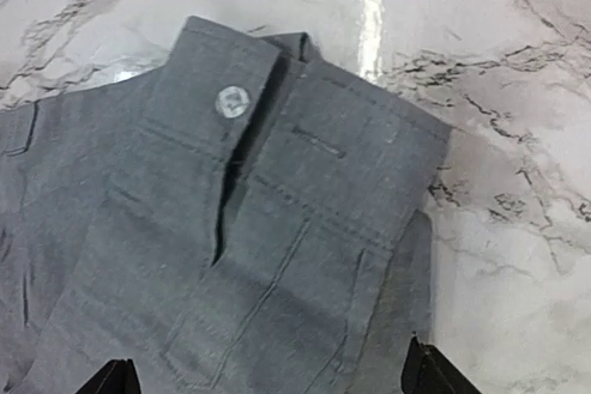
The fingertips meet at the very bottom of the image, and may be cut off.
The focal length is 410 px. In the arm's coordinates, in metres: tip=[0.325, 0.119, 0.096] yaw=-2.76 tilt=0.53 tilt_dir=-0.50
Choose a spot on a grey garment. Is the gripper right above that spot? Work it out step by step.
Grey garment: at (73, 231)
Going straight down, the gripper lands at: (314, 303)
Gap right in the image ~ -0.127 m
Gap up in the image ~ 0.017 m
Image right, in the arm's axes = (cos(yaw), sin(yaw)) = (cos(-2.76), sin(-2.76)) = (-0.928, -0.372)
Image up, in the arm's axes = (-sin(yaw), cos(yaw)) = (0.372, -0.928)
Move = gap right * image right + gap up * image up = -0.127 * (-0.928, -0.372) + 0.017 * (0.372, -0.928) = (0.124, 0.031) m
Target = tip + move = (0.325, 0.119) + (0.124, 0.031) = (0.449, 0.150) m
Length of the move = sqrt(0.124**2 + 0.031**2) = 0.128 m
Lined up (within 0.02 m)? 0.128 >= 0.02, so no
